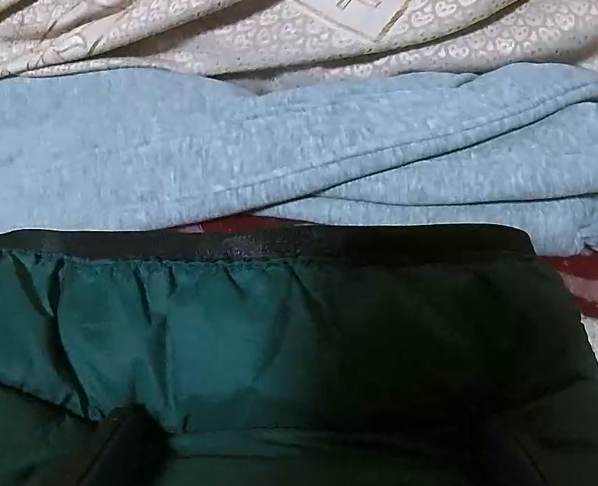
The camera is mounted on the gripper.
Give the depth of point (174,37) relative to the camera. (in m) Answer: Around 0.27 metres.
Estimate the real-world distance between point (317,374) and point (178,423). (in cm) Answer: Around 4 centimetres.
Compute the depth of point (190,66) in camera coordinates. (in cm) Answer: Around 28 centimetres.
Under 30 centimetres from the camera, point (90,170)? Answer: Yes.
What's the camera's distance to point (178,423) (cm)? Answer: Around 11 centimetres.
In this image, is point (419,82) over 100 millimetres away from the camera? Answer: Yes.
